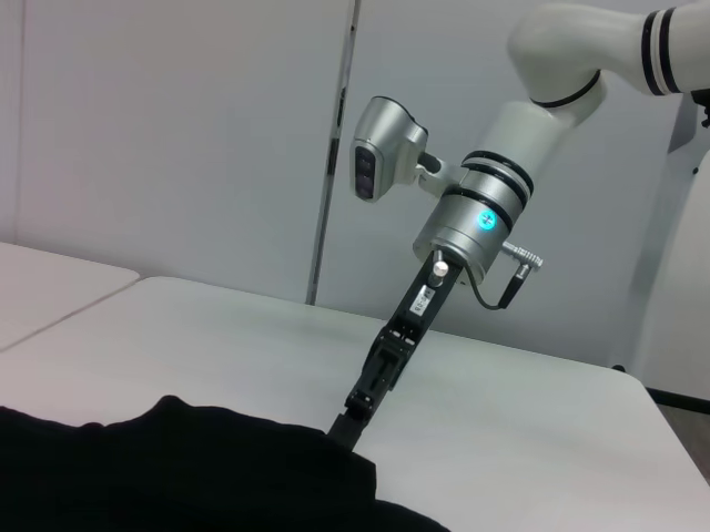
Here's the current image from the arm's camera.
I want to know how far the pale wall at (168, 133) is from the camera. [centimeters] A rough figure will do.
77cm

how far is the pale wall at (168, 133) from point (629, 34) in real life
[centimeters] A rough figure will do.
51cm

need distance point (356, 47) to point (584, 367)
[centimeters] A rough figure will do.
42cm

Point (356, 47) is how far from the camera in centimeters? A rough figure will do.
72cm

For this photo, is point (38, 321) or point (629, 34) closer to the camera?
point (629, 34)

